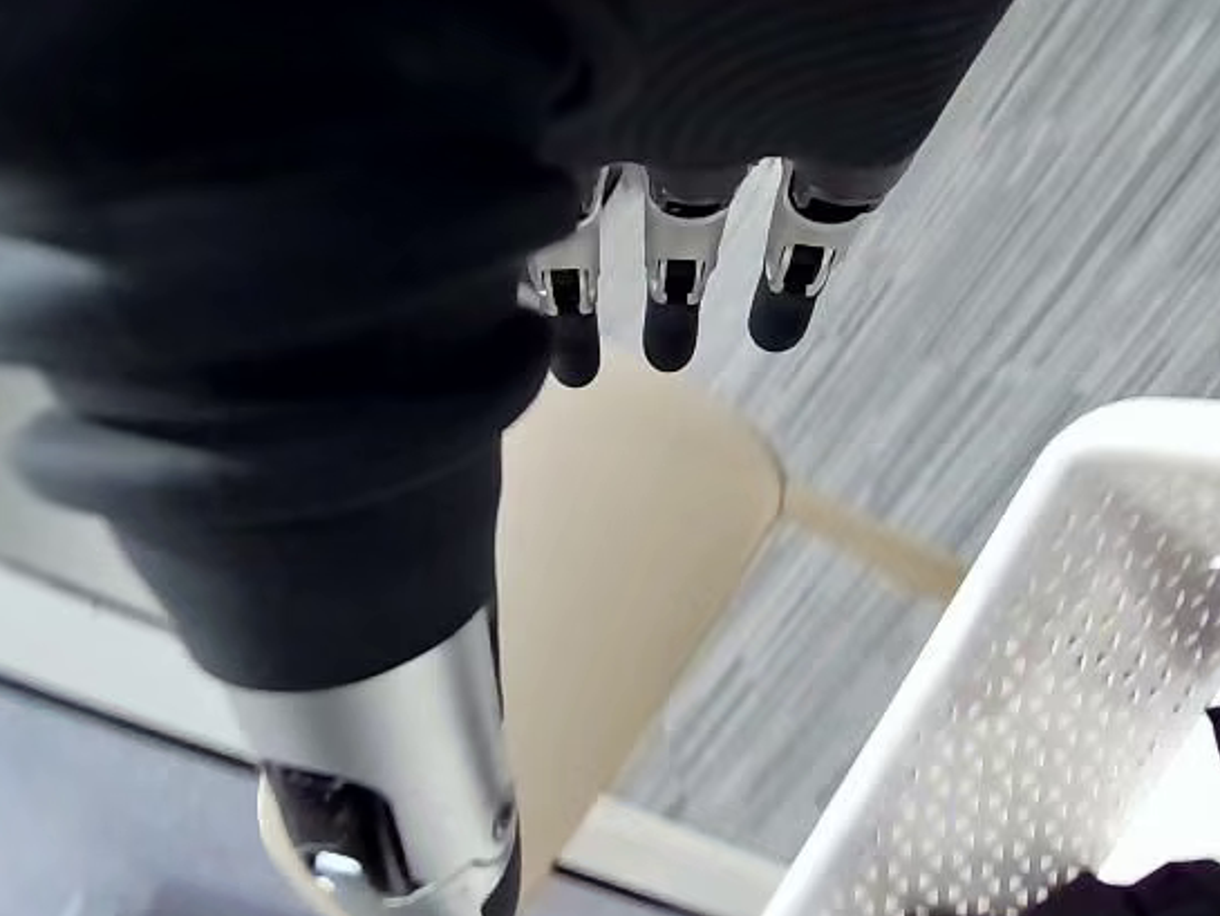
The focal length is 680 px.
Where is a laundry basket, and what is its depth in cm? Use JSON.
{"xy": [1104, 610], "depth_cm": 25.3}
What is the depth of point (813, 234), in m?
0.13
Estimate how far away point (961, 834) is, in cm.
25.5
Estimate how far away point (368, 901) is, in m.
0.07
